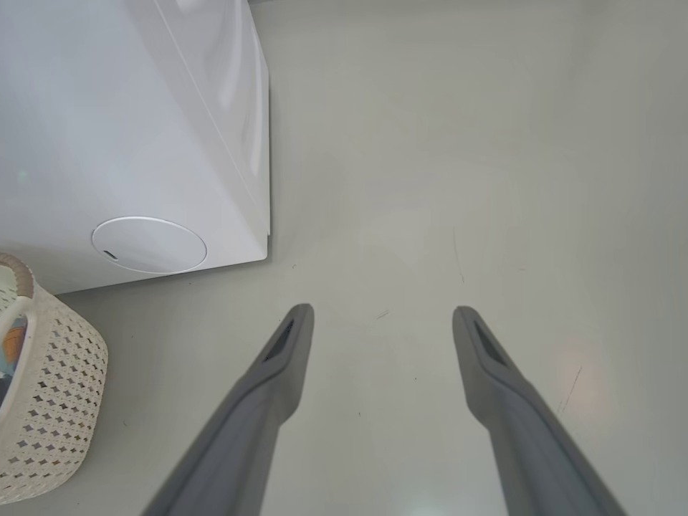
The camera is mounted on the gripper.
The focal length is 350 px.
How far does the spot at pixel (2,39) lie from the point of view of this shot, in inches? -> The depth is 8.1 inches.
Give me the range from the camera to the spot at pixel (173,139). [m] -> I'd say 0.276 meters.
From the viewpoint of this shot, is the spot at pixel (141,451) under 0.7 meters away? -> yes
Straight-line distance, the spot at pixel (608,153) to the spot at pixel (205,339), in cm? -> My estimate is 57.5 centimeters.
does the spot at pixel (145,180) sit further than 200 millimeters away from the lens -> yes
